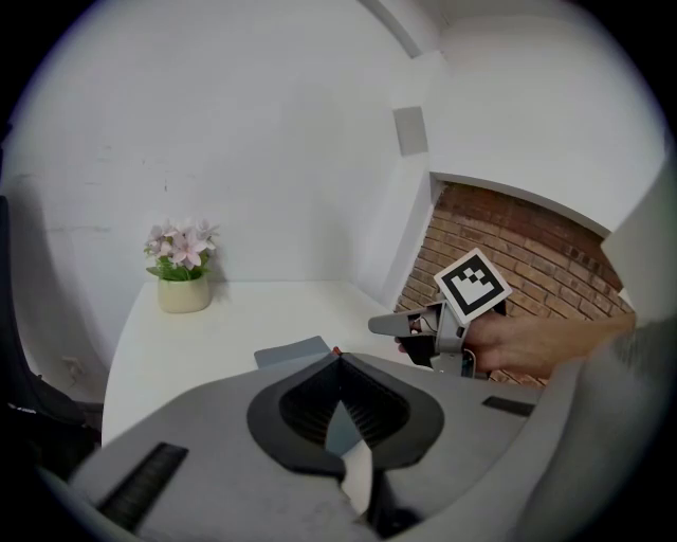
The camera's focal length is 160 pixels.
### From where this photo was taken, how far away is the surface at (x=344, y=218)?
Around 66.6 centimeters.

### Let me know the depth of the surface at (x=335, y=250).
Around 70.8 centimeters.

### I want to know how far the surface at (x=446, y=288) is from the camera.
Around 15.4 centimeters.

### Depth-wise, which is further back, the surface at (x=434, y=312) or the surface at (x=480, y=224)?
The surface at (x=480, y=224).

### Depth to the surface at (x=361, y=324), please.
Around 49.2 centimeters.

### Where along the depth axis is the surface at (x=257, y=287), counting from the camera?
Around 49.7 centimeters.

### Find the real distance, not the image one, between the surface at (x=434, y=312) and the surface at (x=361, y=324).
Around 34.7 centimeters.

